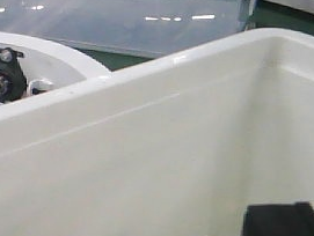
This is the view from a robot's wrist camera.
Depth to the point at (138, 223), please. (in inches) -> 14.9 inches
Depth to the point at (160, 126), please. (in inches) -> 14.1 inches
Depth to the point at (100, 66), please. (in inches) -> 31.2 inches
Depth to the point at (251, 106), please. (in inches) -> 16.1 inches
Depth to the point at (197, 147), please. (in inches) -> 15.2 inches
Depth to the point at (66, 171), please. (in inches) -> 12.6 inches
